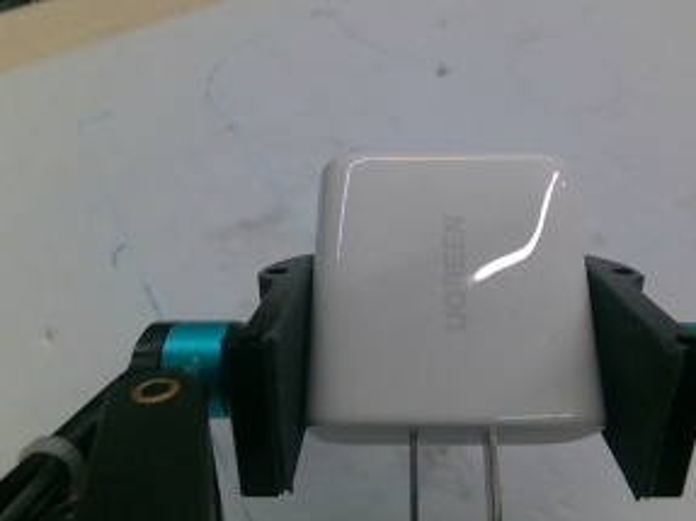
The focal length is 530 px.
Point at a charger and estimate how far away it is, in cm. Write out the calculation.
Pixel: (452, 362)
Opposite edges: (311, 346), (592, 346)
Size in the image = 592 - 311 = 281 px
Real size ≈ 4.9 cm
Depth = focal length × real size / size in the image = 530 × 4.9 / 281 = 9.2 cm
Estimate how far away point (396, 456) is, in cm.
15.2
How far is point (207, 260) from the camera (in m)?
0.18
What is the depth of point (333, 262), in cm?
9.6
